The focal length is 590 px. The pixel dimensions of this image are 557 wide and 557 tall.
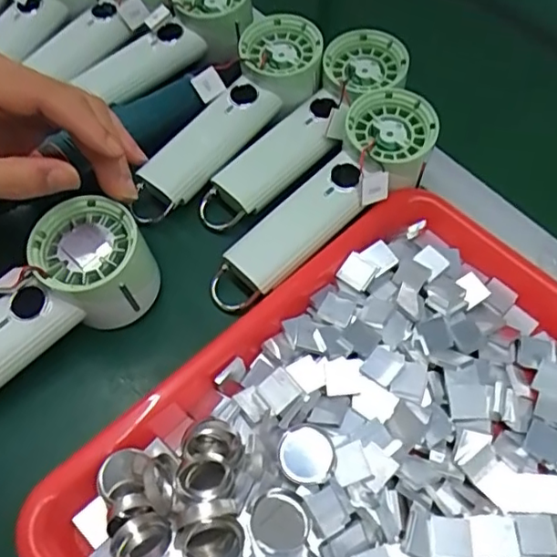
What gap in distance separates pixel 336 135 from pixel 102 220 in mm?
174

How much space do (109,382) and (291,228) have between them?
0.152 m

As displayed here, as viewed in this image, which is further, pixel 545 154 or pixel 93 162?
pixel 545 154

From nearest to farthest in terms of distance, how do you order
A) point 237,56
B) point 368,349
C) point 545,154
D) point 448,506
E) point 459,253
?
point 448,506 < point 368,349 < point 459,253 < point 237,56 < point 545,154

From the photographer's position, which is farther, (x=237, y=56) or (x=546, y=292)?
(x=237, y=56)

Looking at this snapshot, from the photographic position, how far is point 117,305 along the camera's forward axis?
348 mm

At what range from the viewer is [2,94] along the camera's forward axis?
0.989ft

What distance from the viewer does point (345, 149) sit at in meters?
0.402

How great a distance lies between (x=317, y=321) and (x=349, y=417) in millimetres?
61

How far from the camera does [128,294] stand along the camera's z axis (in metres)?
0.344

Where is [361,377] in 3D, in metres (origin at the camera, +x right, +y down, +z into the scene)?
(0.049, 0.059, 0.346)

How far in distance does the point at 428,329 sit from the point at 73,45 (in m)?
0.373

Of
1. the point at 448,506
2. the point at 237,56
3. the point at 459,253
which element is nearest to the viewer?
the point at 448,506

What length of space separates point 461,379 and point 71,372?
24.0cm

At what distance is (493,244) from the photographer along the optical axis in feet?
1.295

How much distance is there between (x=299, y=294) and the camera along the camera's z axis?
1.227 feet

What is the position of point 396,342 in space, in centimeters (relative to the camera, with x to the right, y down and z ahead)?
(7.3, 3.9, 36.1)

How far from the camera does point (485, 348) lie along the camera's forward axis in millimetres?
366

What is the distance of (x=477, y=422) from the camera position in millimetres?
334

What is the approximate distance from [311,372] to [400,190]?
0.148 meters

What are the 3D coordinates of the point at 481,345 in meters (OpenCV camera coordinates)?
(0.127, 0.042, 0.366)

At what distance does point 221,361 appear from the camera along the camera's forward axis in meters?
0.347
